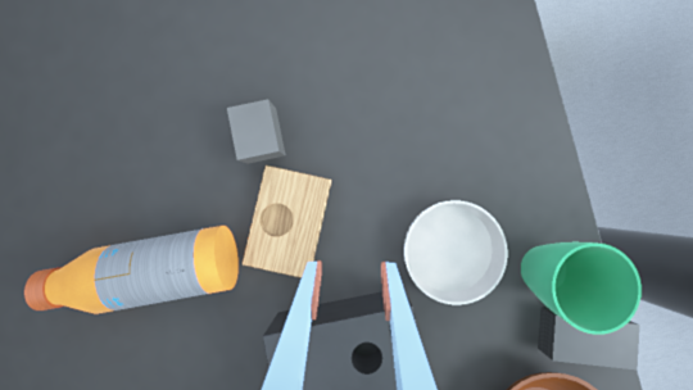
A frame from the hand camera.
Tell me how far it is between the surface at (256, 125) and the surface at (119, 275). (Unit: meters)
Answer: 0.144
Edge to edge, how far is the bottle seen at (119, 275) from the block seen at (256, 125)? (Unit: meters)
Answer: 0.052
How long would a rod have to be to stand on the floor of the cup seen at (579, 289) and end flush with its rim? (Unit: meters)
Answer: 0.064
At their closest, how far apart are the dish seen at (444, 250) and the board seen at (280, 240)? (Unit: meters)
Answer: 0.070
